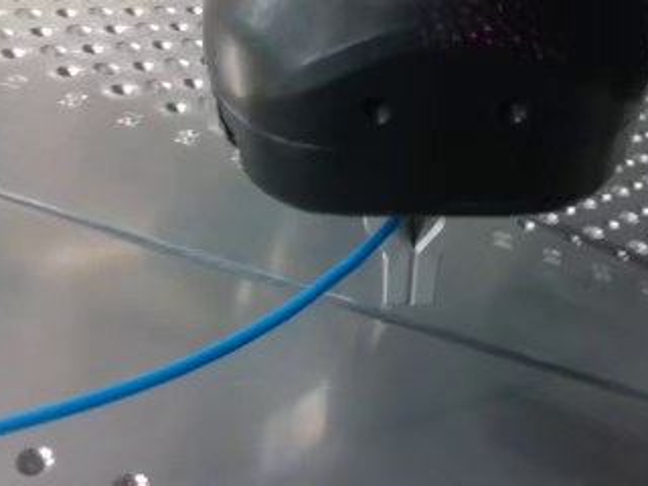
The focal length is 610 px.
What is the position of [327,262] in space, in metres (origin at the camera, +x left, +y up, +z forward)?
(-0.001, -0.006, 0.193)

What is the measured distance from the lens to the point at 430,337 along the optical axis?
18.1 centimetres

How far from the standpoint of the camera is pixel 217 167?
0.215 meters

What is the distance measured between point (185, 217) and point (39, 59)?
9.3 centimetres

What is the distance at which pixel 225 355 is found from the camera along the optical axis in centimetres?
15.8

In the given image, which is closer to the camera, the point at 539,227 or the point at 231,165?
the point at 231,165

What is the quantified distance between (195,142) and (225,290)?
0.069 m

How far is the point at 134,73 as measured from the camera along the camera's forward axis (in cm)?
24.2

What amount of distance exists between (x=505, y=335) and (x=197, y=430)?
3.92 inches

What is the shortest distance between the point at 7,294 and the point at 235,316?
5.5 centimetres

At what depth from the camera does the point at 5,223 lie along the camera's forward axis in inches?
6.79

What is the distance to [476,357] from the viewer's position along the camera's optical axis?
7.08 inches

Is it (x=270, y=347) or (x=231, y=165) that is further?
(x=231, y=165)

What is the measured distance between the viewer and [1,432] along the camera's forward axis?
0.429 ft

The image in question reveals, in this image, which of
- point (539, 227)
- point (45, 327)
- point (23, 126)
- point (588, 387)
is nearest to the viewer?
point (45, 327)

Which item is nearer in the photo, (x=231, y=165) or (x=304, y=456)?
(x=304, y=456)

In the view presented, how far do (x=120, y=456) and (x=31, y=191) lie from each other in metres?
0.089

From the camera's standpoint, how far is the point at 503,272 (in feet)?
0.697

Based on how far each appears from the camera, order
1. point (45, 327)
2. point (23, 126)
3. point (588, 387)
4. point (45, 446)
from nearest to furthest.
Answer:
point (45, 446)
point (45, 327)
point (588, 387)
point (23, 126)

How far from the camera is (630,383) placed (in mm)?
188

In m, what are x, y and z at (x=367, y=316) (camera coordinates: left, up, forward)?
(-0.013, -0.022, 0.181)

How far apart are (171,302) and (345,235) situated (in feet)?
0.210

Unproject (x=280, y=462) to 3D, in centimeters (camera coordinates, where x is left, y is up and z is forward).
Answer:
(1.0, -5.0, 14.1)
